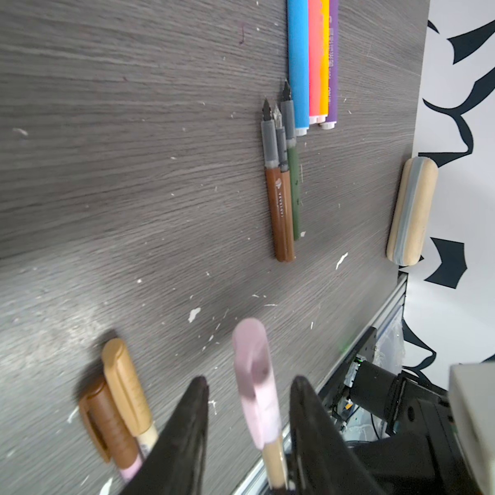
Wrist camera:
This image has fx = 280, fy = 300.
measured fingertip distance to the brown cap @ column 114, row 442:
10.6 cm
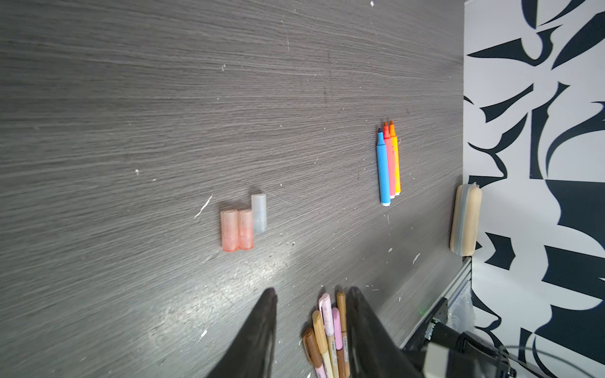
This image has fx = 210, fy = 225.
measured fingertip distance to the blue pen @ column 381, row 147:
29.6 cm
